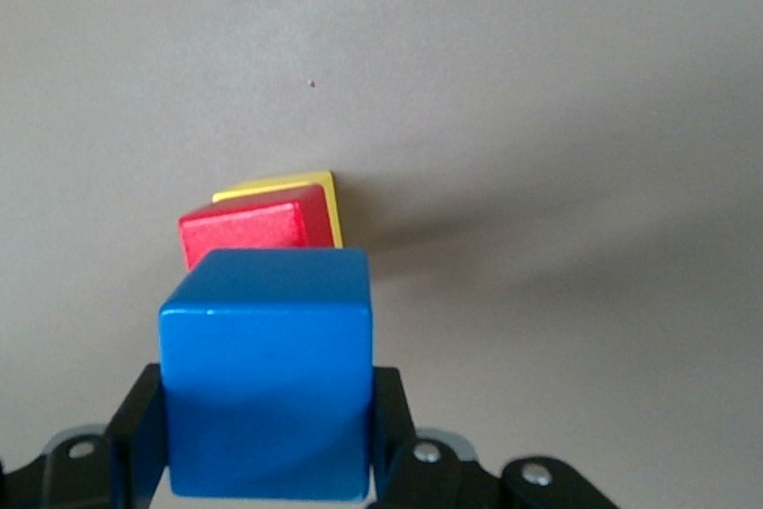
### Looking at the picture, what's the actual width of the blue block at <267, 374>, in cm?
Approximately 4.8 centimeters.

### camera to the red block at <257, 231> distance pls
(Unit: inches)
Close to 8.5 inches.

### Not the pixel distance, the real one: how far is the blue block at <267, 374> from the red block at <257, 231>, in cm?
It comes to 8.5 centimeters.

